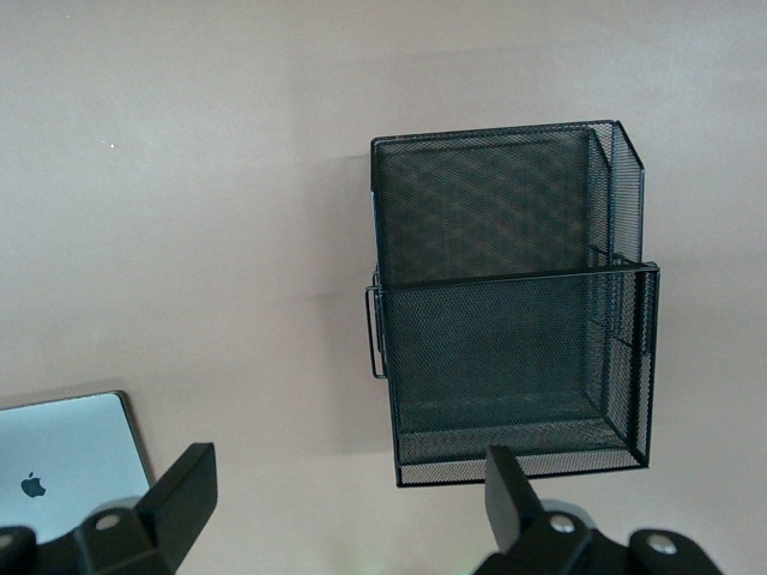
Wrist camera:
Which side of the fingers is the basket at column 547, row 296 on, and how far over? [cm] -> Right 20.7cm.
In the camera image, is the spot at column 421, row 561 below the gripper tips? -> Yes.
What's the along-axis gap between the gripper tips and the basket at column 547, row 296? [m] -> Approximately 0.393m.
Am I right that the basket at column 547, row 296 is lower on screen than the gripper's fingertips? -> No.
